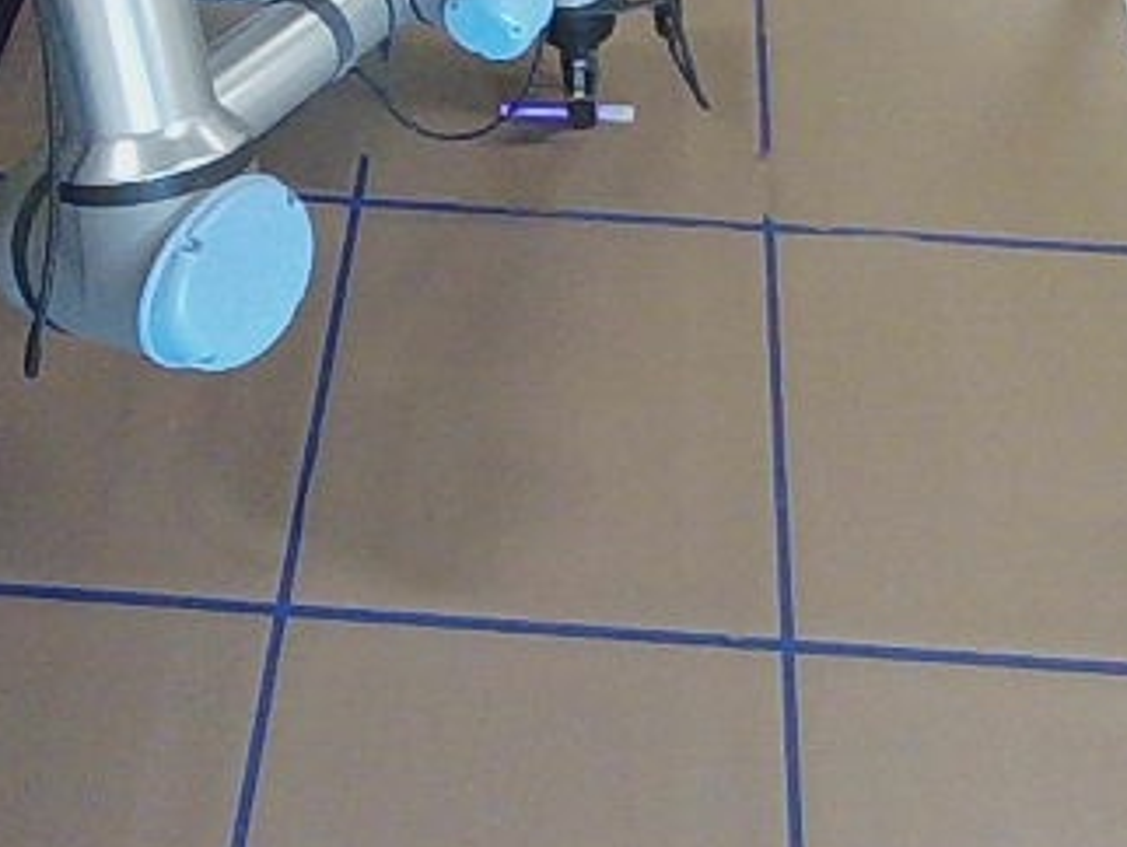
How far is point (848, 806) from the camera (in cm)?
93.9
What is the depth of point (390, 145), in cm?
129.9
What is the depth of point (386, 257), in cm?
121.7
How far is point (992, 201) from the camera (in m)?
1.259
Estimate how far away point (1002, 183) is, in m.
1.271
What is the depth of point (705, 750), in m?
0.962
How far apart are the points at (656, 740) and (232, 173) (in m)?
0.543
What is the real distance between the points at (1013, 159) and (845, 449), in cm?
38.5
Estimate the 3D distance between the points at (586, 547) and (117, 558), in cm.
38.1
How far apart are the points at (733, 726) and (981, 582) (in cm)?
23.8
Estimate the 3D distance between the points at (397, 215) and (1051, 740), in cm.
71.2
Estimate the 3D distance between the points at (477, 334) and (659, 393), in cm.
17.2
